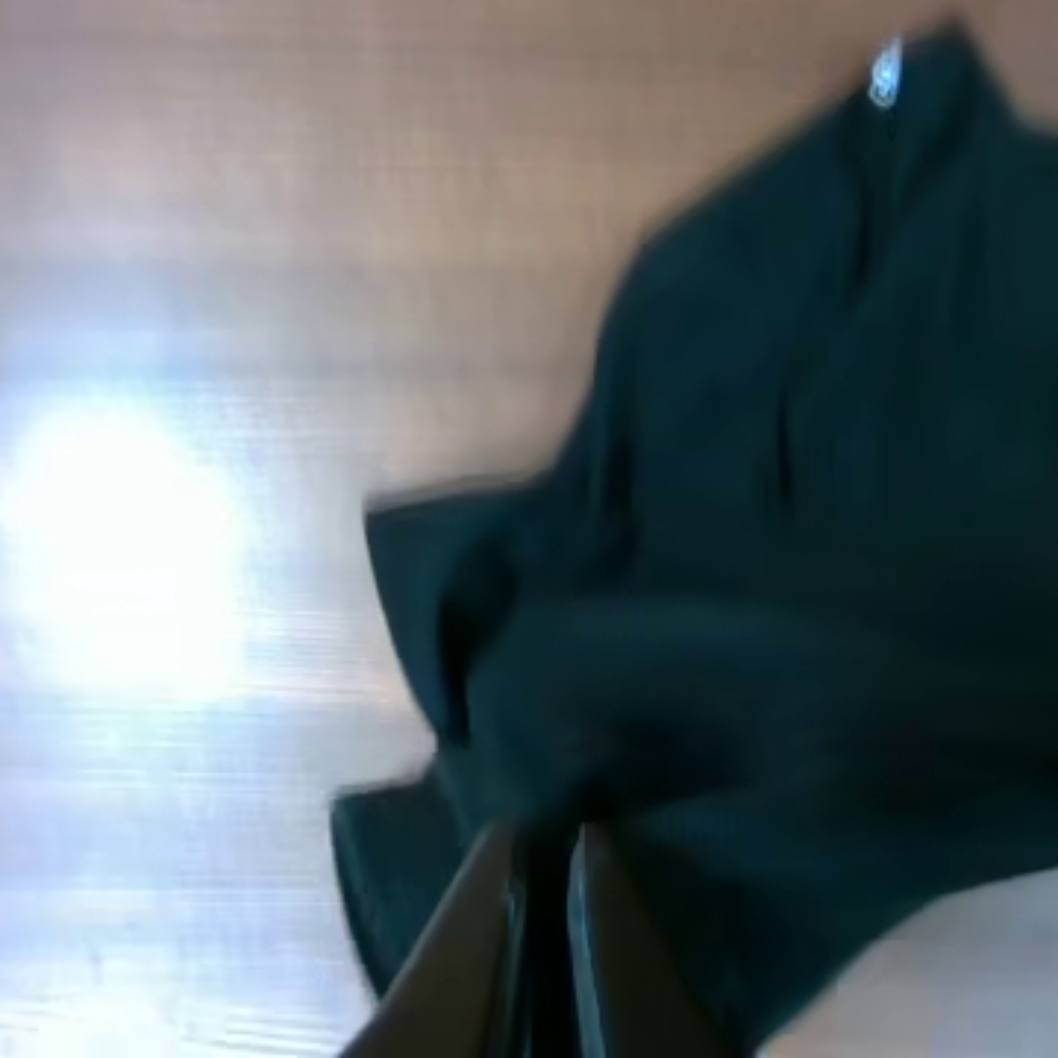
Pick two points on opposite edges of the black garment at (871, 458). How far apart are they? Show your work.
True span ≈ 30.7 cm
Edges: (768, 156), (1014, 873)
Apparent span = √((1014 − 768)² + (873 − 156)²) = 758 px
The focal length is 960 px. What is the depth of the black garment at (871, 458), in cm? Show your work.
Distance from the camera = focal length × true span ÷ apparent span = 960 × 30.7 ÷ 758 = 38.9 cm
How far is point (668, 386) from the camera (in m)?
0.388
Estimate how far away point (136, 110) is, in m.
0.400
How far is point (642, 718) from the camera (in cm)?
35.9
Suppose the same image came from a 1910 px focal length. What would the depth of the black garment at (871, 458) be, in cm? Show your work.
Distance from the camera = focal length × true span ÷ apparent span = 1910 × 30.7 ÷ 758 = 77.4 cm
